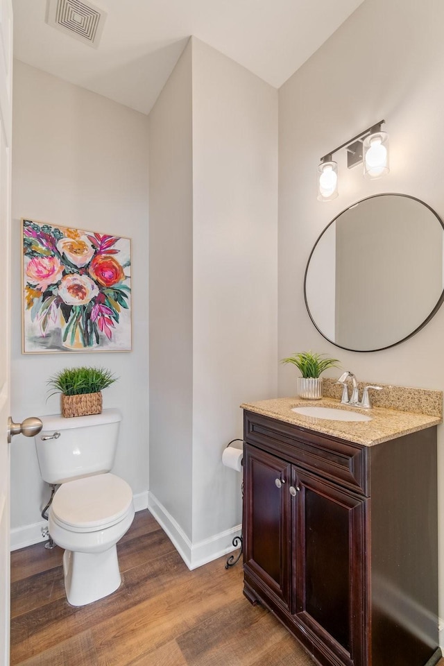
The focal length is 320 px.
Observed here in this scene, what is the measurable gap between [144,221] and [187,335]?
106 centimetres

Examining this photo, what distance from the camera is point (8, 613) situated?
2.72 ft

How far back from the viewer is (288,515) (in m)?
1.26

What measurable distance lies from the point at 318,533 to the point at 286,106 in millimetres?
2317

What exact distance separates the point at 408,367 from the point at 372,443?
55cm

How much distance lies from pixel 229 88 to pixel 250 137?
0.91ft

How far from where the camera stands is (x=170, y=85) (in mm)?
2004

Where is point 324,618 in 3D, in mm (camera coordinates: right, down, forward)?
(360, 1003, 1124)

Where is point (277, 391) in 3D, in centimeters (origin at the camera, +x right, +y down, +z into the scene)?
(36, 38, 205)

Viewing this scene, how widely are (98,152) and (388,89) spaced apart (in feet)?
5.67

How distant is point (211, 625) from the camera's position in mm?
1352

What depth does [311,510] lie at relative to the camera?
117 cm

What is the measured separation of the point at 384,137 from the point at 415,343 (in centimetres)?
89

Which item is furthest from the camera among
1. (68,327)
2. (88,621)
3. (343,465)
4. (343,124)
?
(68,327)

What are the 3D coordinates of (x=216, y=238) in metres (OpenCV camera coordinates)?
(-0.03, -0.52, 1.78)

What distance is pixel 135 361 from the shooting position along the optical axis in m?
2.26

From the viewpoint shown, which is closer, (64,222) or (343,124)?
(343,124)

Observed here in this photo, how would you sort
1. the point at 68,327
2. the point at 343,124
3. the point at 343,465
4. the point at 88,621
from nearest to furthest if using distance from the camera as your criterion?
the point at 343,465
the point at 88,621
the point at 343,124
the point at 68,327

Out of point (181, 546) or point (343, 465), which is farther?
point (181, 546)

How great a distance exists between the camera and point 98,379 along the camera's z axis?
1.98m

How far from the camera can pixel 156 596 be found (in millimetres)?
1498

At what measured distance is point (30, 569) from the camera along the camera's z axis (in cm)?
167
